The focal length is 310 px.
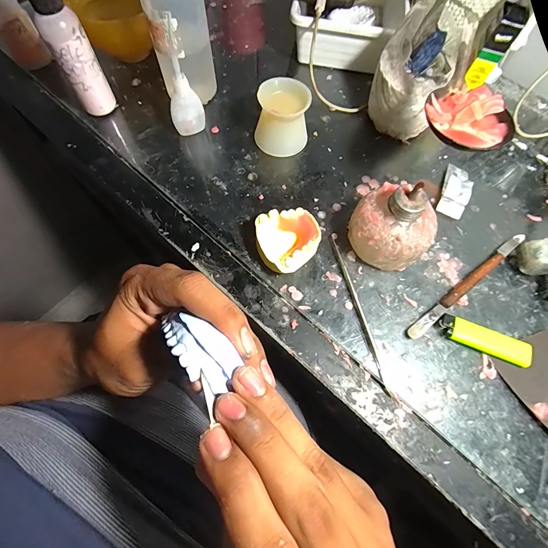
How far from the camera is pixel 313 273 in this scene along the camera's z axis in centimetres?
30.9

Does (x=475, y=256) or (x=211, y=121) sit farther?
(x=211, y=121)

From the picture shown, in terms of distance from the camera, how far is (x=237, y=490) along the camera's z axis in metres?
0.115

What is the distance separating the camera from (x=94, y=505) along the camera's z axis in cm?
20.4

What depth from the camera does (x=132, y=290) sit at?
0.180 m

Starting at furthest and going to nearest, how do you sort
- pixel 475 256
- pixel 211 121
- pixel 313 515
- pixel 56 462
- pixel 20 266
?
pixel 20 266 → pixel 211 121 → pixel 475 256 → pixel 56 462 → pixel 313 515

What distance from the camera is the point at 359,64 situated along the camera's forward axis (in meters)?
0.409

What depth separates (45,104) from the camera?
36.7cm

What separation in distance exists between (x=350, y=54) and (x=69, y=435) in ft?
1.643

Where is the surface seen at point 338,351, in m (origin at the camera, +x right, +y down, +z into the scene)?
(0.058, 0.071, 0.282)

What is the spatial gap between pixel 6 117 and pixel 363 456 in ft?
2.650

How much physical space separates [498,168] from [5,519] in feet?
1.721

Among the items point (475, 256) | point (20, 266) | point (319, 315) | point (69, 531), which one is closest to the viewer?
point (69, 531)

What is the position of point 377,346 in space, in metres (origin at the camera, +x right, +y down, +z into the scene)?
(0.094, 0.066, 0.282)

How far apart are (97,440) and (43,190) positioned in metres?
0.674

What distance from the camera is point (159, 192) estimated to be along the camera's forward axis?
33.8cm

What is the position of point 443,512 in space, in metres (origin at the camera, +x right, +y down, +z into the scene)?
(0.399, 0.562, 0.729)

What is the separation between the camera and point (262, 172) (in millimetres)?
350

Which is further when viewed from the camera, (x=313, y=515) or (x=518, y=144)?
(x=518, y=144)

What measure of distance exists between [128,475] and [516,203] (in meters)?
0.459

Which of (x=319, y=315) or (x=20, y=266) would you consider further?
(x=20, y=266)

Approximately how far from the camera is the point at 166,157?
1.147 feet

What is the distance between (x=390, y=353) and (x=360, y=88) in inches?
13.38
